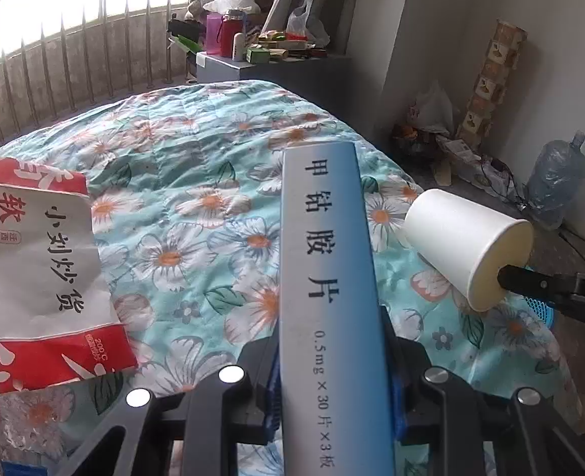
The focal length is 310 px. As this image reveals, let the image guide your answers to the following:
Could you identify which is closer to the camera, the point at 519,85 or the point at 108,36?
the point at 519,85

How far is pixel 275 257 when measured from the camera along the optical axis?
22.7cm

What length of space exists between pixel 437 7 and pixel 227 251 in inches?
59.31

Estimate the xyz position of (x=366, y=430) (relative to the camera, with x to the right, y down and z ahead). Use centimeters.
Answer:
(1.9, 5.2, 7.1)

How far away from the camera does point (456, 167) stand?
52.41 inches

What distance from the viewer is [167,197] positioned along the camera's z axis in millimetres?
271

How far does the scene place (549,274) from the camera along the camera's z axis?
939 mm

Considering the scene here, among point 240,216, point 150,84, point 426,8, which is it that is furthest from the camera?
point 150,84

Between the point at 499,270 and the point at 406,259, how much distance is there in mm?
76

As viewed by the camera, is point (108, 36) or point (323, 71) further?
point (108, 36)

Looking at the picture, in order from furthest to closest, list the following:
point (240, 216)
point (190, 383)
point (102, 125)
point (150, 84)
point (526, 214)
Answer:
1. point (150, 84)
2. point (526, 214)
3. point (102, 125)
4. point (240, 216)
5. point (190, 383)

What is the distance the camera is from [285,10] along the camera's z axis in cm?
110.8

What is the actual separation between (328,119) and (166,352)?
337mm

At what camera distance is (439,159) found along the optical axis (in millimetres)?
1334

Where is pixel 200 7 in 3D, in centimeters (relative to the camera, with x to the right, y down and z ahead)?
(-51.1, -117.2, 122.7)

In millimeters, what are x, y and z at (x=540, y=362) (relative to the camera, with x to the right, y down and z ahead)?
(198, 102, 177)

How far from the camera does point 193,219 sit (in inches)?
9.92

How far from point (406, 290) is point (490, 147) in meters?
1.623

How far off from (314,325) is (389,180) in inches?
9.55

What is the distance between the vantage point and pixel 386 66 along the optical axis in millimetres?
1180

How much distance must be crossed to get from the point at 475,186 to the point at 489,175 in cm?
9.3

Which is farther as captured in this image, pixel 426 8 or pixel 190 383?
pixel 426 8

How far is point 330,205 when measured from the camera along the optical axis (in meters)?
0.117
